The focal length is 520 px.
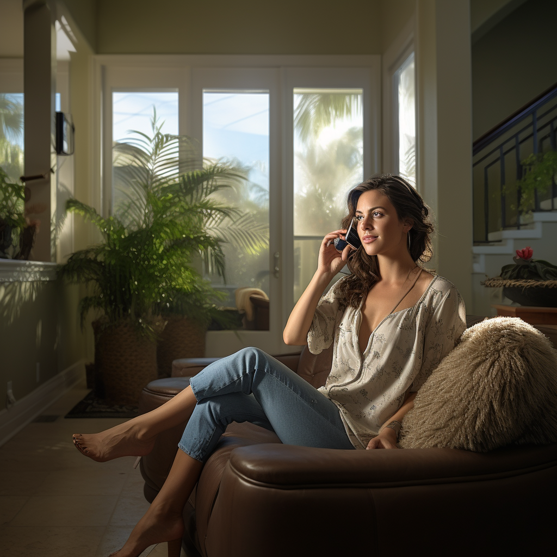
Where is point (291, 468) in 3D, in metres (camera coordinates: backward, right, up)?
(-0.94, 0.02, -0.34)

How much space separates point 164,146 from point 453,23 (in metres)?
2.02

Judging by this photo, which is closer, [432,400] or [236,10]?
[432,400]

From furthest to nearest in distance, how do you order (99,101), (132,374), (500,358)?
1. (99,101)
2. (132,374)
3. (500,358)

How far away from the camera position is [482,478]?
98 centimetres

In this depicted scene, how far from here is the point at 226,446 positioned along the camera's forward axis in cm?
135

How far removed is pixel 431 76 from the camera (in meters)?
3.07

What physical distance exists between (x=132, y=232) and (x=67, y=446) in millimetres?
1335

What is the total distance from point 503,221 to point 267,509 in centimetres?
424

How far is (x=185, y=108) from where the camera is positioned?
13.9 ft

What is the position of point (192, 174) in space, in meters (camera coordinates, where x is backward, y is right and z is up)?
(-3.72, -0.61, 0.74)

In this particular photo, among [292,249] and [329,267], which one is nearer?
[329,267]

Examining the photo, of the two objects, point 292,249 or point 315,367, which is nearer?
point 315,367

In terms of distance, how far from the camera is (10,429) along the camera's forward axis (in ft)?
8.94

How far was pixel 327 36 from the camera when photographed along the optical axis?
425 cm

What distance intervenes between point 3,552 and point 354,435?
44.2 inches

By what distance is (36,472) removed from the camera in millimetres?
2240

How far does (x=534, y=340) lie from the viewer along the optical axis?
1.10 meters

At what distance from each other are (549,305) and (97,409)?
2562 millimetres

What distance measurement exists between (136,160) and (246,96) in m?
1.04

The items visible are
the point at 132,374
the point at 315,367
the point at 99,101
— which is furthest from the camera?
the point at 99,101

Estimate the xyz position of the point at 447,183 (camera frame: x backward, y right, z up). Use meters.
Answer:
(-2.97, 0.96, 0.54)

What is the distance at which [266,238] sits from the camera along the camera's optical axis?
4.29m
